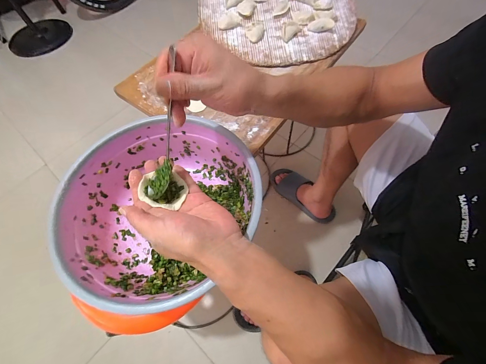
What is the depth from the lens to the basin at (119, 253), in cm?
36.6
